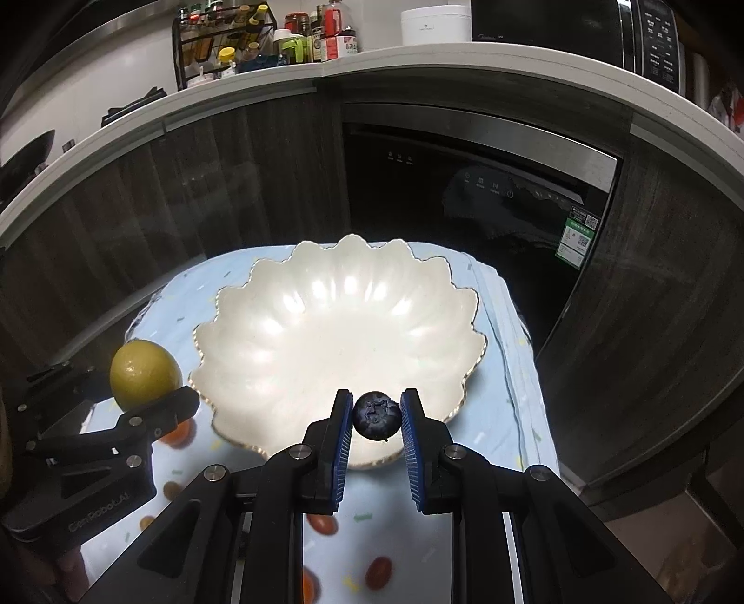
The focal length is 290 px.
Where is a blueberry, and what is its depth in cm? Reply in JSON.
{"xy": [378, 418], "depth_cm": 10.9}
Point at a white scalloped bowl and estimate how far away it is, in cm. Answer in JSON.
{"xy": [352, 315], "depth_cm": 34.6}
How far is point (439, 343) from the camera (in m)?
0.288
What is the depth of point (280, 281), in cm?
34.8
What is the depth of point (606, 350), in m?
0.336
